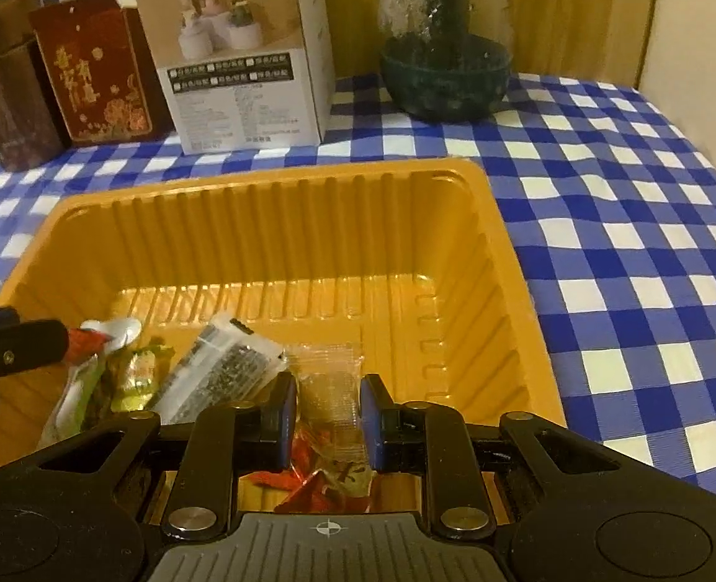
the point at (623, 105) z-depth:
45 cm
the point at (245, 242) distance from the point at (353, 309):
8 cm
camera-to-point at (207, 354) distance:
23 cm
